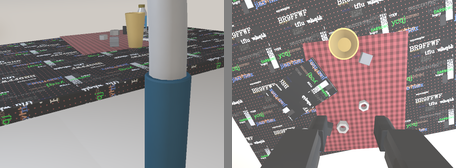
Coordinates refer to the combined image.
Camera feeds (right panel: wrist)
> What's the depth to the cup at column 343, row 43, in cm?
37.1 centimeters
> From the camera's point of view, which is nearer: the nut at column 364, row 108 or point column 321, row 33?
point column 321, row 33
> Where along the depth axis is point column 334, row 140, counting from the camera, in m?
0.482 meters
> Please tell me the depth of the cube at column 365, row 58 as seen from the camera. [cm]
35.6 centimeters
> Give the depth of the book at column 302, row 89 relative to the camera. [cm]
40.9 centimeters
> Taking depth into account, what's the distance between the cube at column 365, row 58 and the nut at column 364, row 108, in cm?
17.2 centimeters
